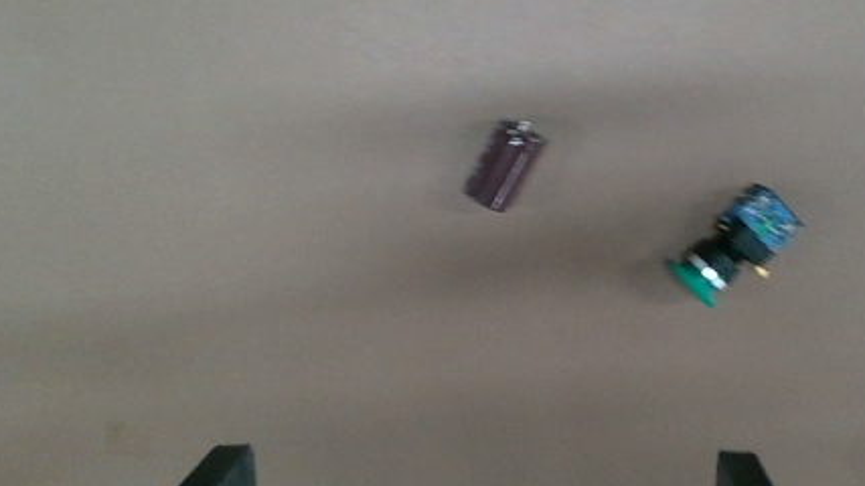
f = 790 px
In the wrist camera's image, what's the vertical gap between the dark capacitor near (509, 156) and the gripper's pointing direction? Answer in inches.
Up 1.5 inches
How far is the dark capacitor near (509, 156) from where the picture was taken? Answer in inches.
Roughly 18.5 inches
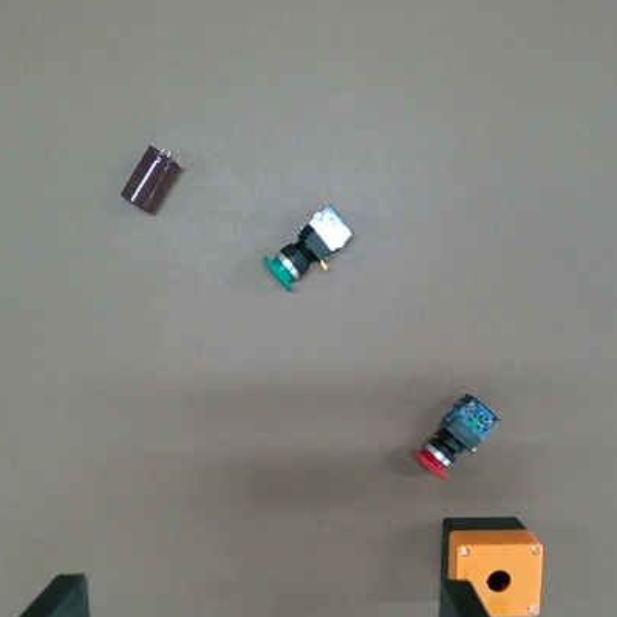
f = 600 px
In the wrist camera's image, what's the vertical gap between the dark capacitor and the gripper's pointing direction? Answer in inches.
Up 7.5 inches
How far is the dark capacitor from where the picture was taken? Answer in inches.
Roughly 20.4 inches
